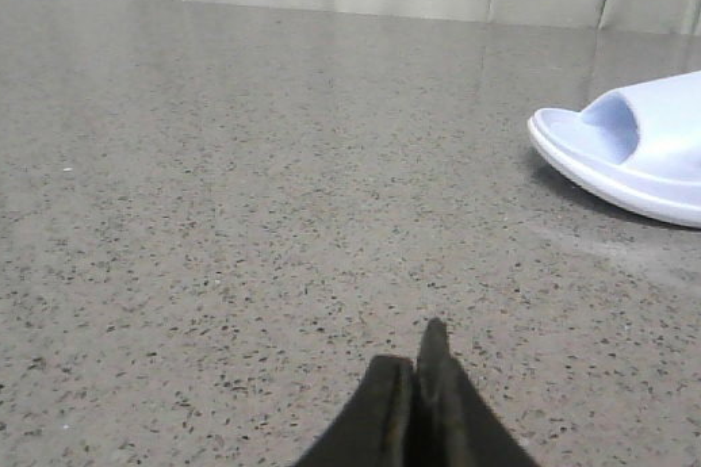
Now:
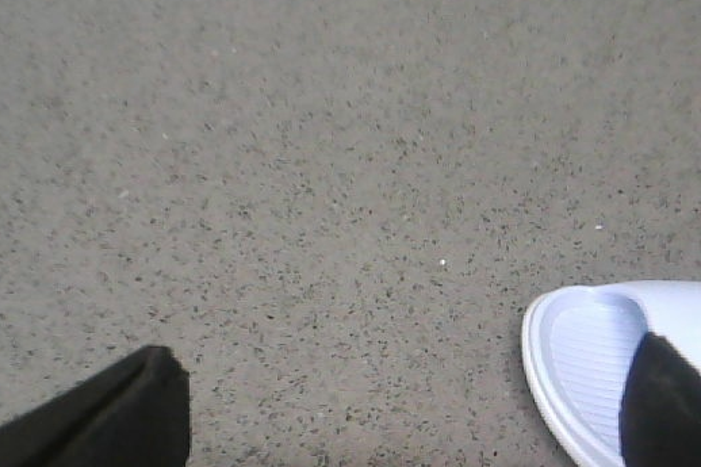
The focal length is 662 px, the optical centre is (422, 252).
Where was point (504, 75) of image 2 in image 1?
[499, 70]
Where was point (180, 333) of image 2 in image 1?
[256, 147]
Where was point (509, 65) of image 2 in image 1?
[503, 67]
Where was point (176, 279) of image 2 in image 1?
[251, 128]
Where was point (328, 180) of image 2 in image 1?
[367, 100]
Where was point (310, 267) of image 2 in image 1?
[357, 128]
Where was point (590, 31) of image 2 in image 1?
[563, 59]
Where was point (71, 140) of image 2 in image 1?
[168, 80]
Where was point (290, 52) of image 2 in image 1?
[334, 58]
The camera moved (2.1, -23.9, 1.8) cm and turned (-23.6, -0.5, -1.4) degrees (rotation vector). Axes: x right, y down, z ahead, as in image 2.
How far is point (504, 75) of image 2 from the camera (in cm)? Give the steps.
In image 1: (499, 70)
Lens distortion: small
With the camera's turn undone = (499, 70) rotated by (23.6, 0.5, 1.4) degrees = (534, -281)
Disparity in y = -281 - 75 = -356 px
Pixels from centre = -281 - 252 = -533 px
Depth = (focal length * move down - pixels from centre * move ahead) / disparity = (662 * (-23.9) - (-533) * 1.8) / (-356) = (-15821.8 - (-959.4)) / (-356) = -14862.4 / (-356) = 41.7 cm
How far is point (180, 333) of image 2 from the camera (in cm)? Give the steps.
In image 1: (256, 147)
Lens distortion: small
With the camera's turn undone = (256, 147) rotated by (23.6, 0.5, 1.4) degrees = (241, -176)
Disparity in y = -176 - 333 = -509 px
Pixels from centre = -176 - 252 = -428 px
Depth = (focal length * move down - pixels from centre * move ahead) / disparity = (662 * (-23.9) - (-428) * 1.8) / (-509) = (-15821.8 - (-770.4)) / (-509) = -15051.4 / (-509) = 29.6 cm
